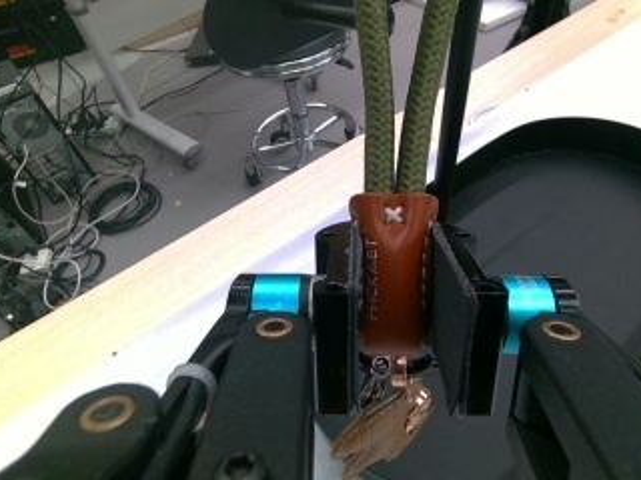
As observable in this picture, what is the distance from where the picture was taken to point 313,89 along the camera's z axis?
1.705 metres

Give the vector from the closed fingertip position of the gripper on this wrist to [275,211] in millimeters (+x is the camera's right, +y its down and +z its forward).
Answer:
(-54, -31, 250)

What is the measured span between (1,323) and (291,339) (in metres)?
1.440

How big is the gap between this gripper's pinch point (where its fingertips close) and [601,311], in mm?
195

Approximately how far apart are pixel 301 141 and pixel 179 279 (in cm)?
110.0

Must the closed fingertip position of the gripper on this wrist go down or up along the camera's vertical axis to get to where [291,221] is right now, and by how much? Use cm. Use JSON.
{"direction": "up", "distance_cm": 2.3}

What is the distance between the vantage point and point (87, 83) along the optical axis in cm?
198.5

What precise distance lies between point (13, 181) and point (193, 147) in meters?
0.513

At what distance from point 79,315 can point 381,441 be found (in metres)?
0.284

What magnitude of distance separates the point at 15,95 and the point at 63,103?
69.9cm

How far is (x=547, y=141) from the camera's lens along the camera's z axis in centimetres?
32.2

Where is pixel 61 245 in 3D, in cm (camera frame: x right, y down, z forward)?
(-76.2, 1.5, 133.2)

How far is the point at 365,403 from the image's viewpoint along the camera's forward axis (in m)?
0.103

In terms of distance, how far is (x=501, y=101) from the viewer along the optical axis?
16.33 inches

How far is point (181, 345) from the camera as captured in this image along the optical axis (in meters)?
0.269

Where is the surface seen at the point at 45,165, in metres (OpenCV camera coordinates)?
(-0.836, -0.229, 1.379)

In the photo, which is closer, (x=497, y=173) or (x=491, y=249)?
(x=491, y=249)

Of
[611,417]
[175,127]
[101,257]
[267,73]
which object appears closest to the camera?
[611,417]

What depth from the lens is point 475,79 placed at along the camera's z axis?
1.483ft

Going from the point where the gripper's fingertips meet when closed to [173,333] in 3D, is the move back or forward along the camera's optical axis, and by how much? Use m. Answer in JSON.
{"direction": "forward", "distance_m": 0.164}

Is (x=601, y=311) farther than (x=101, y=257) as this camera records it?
No

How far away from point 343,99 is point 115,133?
87.7 cm

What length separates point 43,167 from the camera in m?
1.379

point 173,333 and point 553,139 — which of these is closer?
point 173,333

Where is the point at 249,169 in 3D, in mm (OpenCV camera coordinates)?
(-224, -227, 1409)

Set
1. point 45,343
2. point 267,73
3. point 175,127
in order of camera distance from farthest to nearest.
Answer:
point 175,127 > point 267,73 > point 45,343

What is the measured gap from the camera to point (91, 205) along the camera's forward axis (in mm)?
1442
